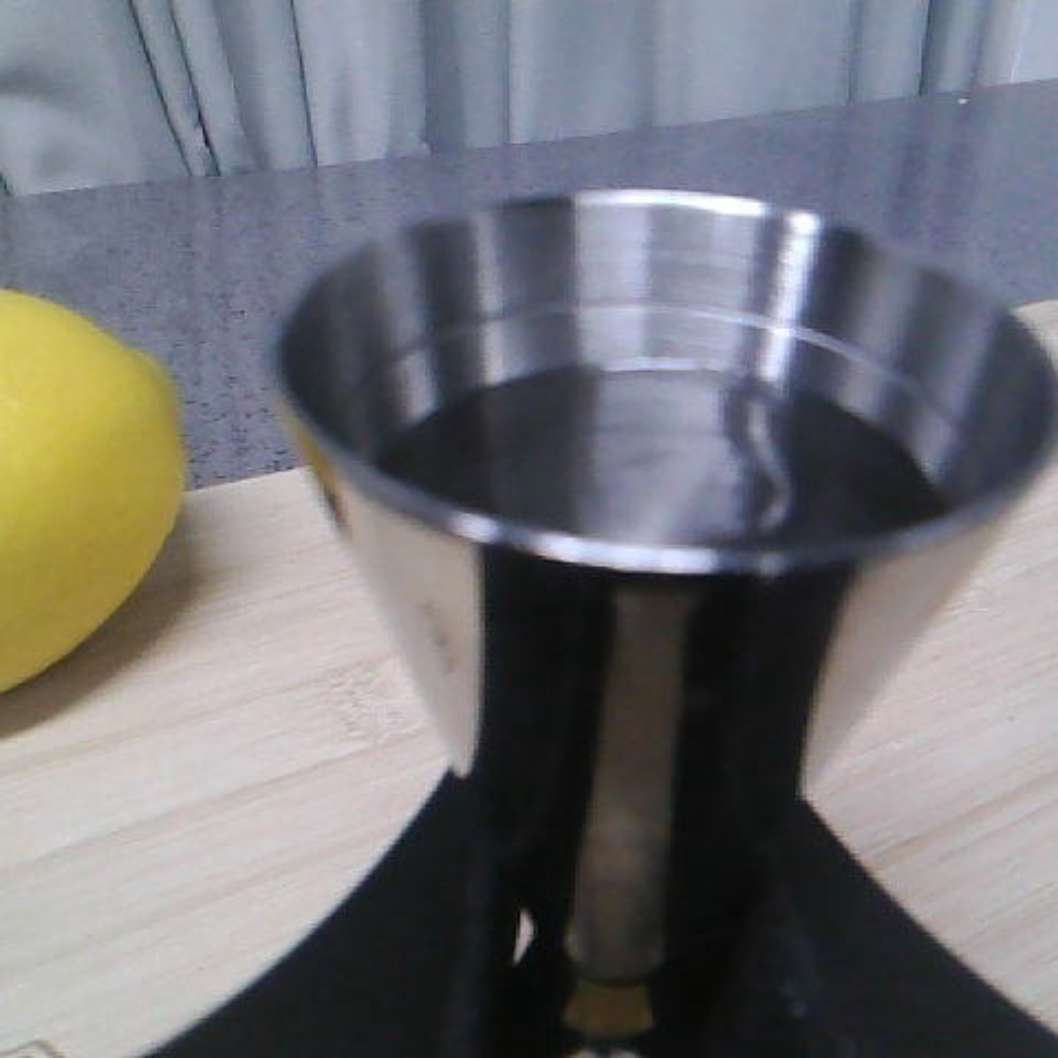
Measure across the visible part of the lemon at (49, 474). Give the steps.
Real span ≈ 6.5 cm
Endpoints: (49, 300), (49, 666)
Span in the image = 666 - 300 = 366 px
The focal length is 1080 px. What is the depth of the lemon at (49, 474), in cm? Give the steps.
Depth = focal length * real span / span in the image = 1080 * 6.5 / 366 = 19.2 cm
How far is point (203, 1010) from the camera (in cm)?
14.8
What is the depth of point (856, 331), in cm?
9.0
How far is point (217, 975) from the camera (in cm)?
15.3
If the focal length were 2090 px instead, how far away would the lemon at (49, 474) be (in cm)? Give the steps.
Depth = focal length * real span / span in the image = 2090 * 6.5 / 366 = 37.1 cm
